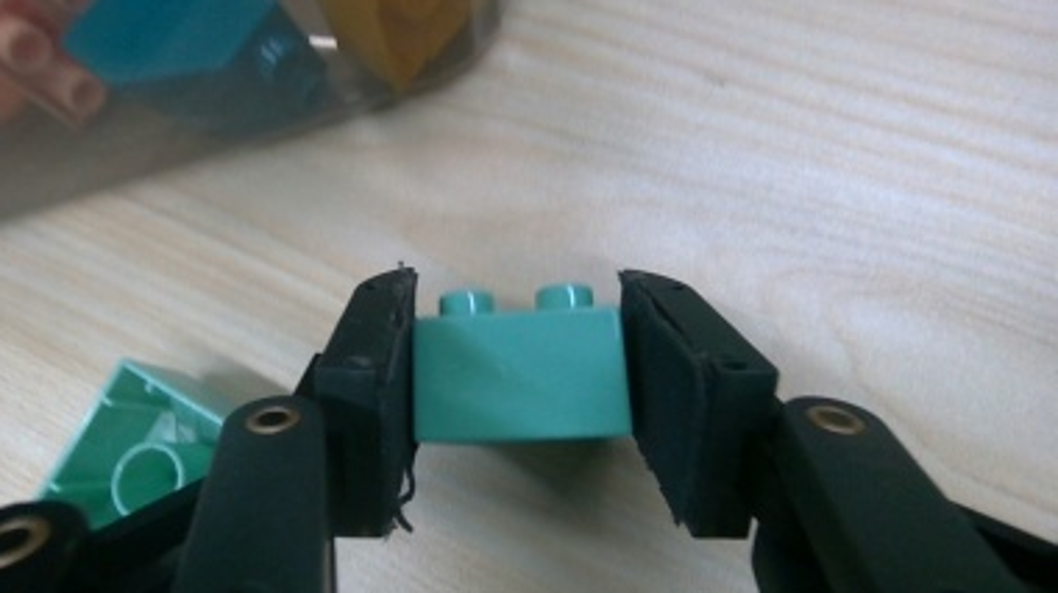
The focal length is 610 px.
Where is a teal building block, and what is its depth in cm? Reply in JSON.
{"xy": [519, 368], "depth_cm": 8.7}
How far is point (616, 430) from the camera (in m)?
0.084
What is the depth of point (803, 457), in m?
0.062
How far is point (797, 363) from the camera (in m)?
0.116
